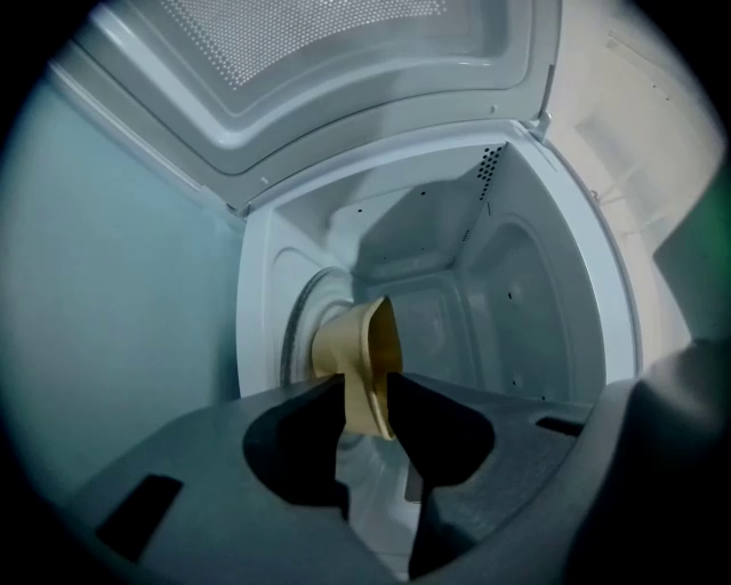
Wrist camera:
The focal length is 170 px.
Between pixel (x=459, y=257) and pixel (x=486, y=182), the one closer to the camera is pixel (x=486, y=182).
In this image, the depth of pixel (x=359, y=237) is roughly 208 mm.
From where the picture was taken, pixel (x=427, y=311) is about 318 mm away.
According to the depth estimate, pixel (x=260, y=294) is 98 mm from the camera.
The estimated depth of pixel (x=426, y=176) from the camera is 105 mm.
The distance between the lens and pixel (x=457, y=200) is 138 mm.
